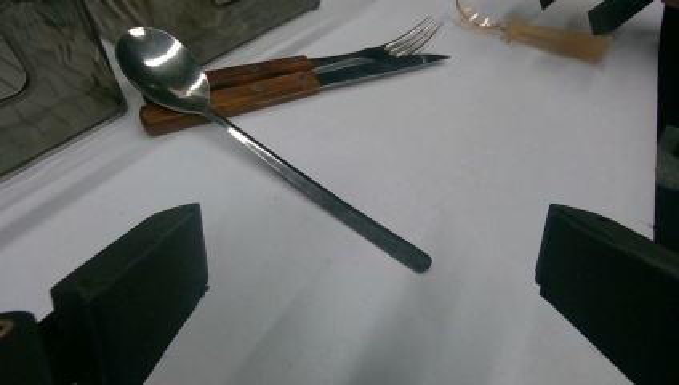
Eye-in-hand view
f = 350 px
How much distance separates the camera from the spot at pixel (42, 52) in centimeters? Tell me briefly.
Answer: Maybe 13.8 cm.
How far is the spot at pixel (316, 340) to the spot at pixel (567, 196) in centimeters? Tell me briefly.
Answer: Somewhere around 15.5 cm.
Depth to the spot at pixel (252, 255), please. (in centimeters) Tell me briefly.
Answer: The depth is 14.3 cm.
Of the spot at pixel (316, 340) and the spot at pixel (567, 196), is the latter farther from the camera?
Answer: yes
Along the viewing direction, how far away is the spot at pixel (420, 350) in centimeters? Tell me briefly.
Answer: About 12.8 cm from the camera.
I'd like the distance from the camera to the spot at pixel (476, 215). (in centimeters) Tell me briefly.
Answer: Around 17.1 cm.
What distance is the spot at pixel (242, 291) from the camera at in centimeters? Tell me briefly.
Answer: About 13.3 cm.
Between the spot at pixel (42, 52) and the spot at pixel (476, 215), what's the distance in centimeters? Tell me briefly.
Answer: About 20.1 cm, straight-line.
